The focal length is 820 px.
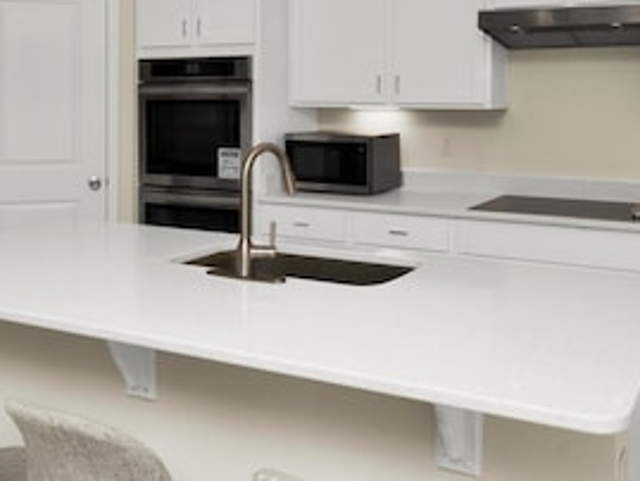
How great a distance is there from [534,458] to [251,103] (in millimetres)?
2818

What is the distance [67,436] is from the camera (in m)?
1.39

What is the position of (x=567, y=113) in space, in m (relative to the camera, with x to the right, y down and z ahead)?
(1.20, -0.62, 3.94)

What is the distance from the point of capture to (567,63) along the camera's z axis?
3910 millimetres

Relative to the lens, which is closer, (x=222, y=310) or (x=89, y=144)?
(x=222, y=310)

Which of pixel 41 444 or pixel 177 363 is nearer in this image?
pixel 41 444

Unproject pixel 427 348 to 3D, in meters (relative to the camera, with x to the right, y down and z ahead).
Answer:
(0.19, 0.19, 1.51)

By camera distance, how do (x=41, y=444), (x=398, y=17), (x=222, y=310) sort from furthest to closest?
(x=398, y=17)
(x=222, y=310)
(x=41, y=444)

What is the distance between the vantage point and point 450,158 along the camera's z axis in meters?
4.27

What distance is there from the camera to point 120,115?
4.49 metres

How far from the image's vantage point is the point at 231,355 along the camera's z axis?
4.99ft

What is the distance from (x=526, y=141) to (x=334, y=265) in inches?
81.8

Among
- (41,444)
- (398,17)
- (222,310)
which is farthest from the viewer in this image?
(398,17)

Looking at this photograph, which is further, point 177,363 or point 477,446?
point 177,363

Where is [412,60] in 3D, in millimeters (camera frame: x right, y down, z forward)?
(452, -877, 3929)

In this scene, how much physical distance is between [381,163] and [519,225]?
855mm

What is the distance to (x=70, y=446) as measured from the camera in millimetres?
1409

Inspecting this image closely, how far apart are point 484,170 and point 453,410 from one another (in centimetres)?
272

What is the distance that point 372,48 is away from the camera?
13.2ft

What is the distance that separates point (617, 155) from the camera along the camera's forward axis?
3.86 m

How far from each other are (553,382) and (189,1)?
3418 mm

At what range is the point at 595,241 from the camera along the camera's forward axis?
335 cm

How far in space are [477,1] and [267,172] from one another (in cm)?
137
